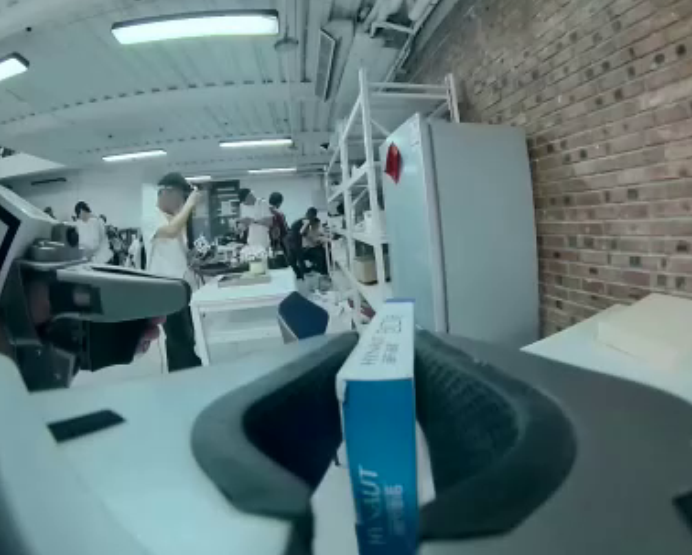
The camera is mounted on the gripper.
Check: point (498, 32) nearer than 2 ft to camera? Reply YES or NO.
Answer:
NO
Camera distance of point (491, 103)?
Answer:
Approx. 3.8 ft
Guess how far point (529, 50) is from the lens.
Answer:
Approx. 2.6 ft
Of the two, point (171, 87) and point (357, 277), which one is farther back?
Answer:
Point (171, 87)
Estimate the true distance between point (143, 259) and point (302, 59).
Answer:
Approx. 8.0 ft
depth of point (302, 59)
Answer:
Approx. 7.7 ft
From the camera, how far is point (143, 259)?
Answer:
Approx. 5.6 ft
